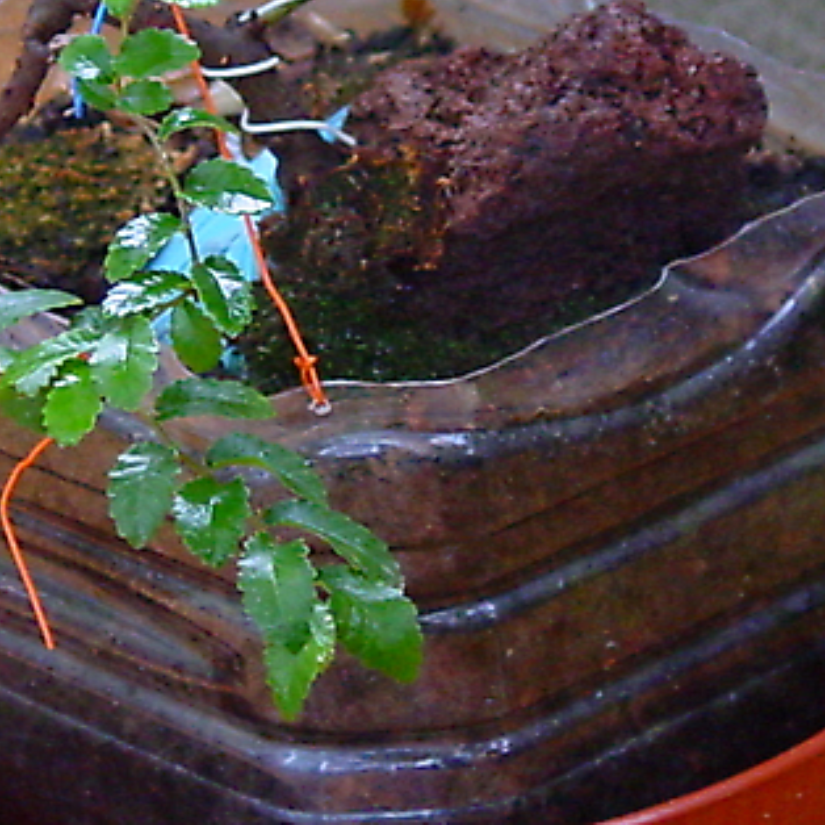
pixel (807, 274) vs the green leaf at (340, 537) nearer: green leaf at (340, 537)
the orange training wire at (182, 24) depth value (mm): 612
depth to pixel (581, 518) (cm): 60.5
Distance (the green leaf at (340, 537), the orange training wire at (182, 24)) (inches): 4.5
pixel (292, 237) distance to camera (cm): 63.9
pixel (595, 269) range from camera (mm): 622
